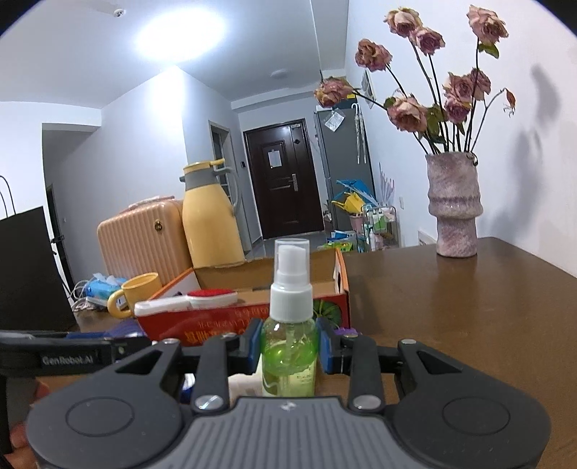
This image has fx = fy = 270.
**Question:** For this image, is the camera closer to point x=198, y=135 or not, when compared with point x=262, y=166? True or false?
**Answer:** True

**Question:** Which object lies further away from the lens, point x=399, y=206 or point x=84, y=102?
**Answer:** Point x=84, y=102

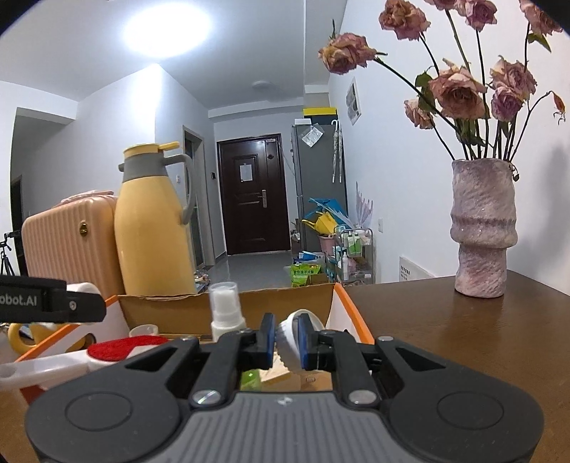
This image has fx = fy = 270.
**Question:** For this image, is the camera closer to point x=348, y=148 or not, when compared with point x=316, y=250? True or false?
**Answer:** True

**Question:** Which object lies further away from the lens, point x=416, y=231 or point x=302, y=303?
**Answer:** Point x=416, y=231

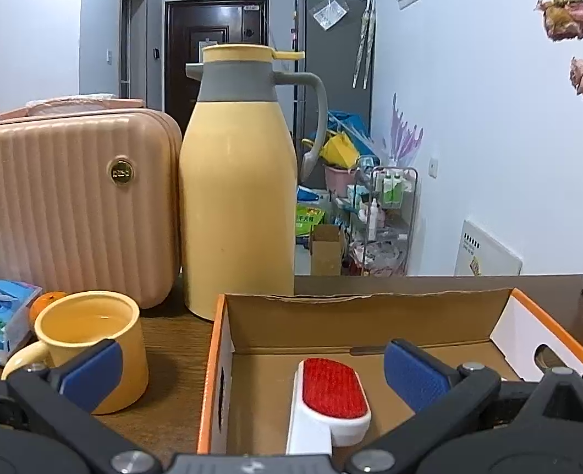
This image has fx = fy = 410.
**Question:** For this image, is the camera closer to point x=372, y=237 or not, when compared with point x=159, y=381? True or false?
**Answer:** False

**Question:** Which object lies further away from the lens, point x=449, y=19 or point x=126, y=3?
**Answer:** Point x=126, y=3

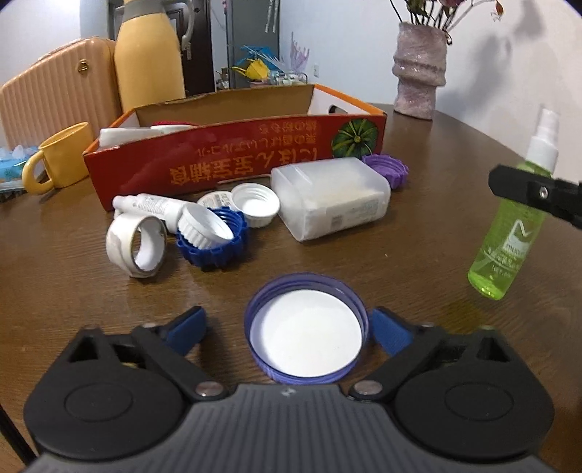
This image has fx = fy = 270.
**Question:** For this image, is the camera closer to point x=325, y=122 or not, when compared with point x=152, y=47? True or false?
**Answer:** True

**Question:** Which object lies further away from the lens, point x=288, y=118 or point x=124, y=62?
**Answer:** Point x=124, y=62

